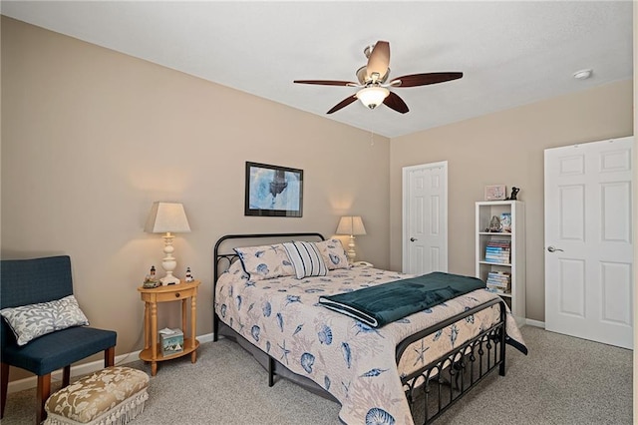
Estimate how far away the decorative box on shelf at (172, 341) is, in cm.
285.9
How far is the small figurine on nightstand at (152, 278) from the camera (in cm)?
288.9
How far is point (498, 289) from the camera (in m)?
4.184
